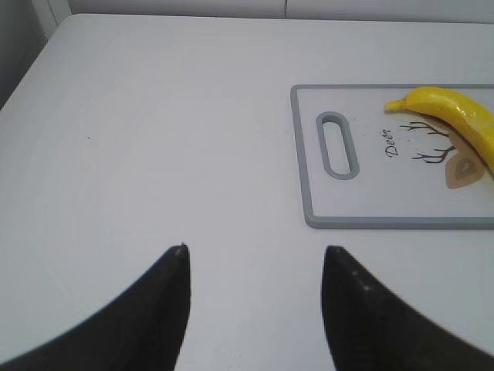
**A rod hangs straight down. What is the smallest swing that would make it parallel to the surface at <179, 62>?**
~90°.

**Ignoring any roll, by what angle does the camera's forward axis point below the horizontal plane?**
~51°.

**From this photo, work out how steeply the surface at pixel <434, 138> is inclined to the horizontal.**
~0°.

